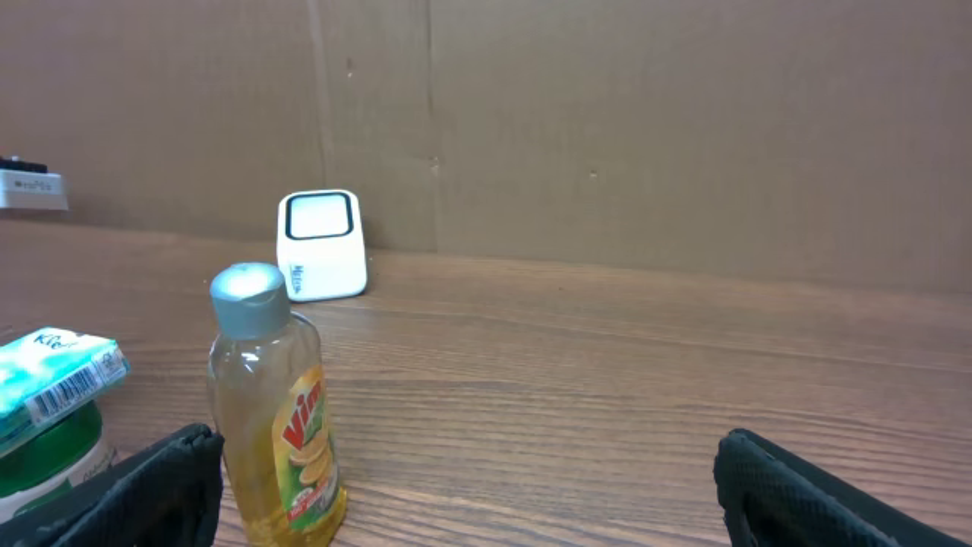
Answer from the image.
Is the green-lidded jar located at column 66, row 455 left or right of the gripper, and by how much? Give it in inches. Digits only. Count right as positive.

-7.3

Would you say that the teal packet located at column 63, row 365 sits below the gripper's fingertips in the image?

No.

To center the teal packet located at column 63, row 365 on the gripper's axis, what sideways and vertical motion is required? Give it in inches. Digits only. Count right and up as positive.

(-8.1, -2.7)

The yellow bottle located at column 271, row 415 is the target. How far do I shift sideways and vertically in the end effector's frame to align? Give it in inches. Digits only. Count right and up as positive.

(-3.9, -3.3)

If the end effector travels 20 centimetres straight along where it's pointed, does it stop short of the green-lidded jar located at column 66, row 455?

No.

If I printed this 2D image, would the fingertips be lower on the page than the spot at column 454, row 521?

No.

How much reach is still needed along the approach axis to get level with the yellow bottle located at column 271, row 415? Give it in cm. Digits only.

10.7

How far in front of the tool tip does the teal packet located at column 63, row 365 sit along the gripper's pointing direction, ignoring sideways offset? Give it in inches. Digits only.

4.9

